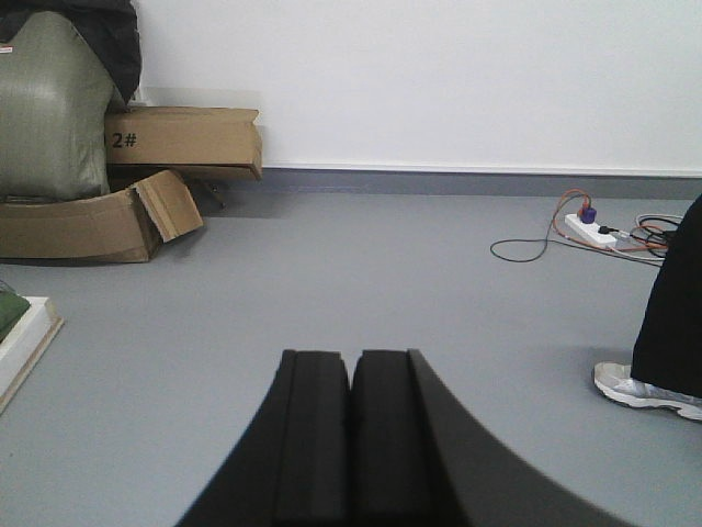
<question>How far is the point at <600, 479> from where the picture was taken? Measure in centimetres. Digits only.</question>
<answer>114.8</answer>
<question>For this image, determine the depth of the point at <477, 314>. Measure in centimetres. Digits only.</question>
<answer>161.5</answer>
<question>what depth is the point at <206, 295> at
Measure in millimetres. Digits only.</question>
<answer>1671</answer>
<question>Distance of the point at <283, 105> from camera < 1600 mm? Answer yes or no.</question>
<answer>no</answer>
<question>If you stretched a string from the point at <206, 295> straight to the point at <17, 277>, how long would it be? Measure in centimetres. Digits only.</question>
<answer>62.8</answer>
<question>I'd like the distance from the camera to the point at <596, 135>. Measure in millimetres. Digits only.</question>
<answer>2159</answer>
